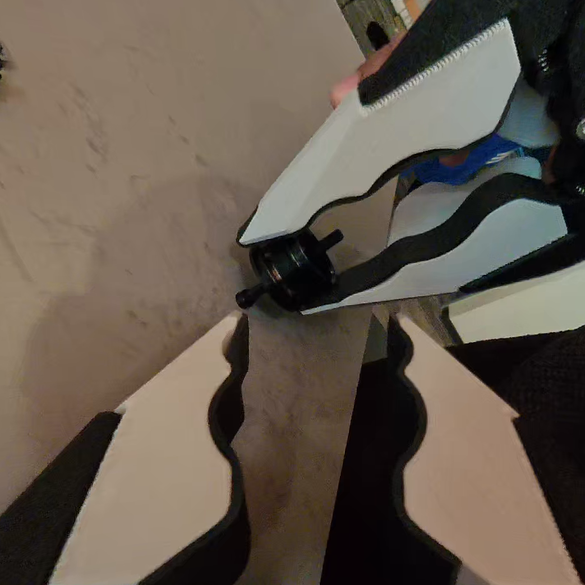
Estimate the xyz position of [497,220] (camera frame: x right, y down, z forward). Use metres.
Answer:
(0.070, -0.022, 0.151)

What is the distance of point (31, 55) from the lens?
0.159m

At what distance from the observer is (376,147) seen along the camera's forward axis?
0.465 feet

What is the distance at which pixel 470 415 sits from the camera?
0.087 metres

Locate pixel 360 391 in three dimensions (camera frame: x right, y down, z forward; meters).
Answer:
(0.042, 0.061, 0.255)

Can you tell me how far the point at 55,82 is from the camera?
0.162 metres

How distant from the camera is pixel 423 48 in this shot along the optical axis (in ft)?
0.418

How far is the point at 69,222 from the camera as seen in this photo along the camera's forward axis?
14.1 centimetres

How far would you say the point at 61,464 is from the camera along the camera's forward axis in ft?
0.261

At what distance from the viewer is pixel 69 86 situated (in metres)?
0.166

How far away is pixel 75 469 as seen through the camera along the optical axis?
0.078m
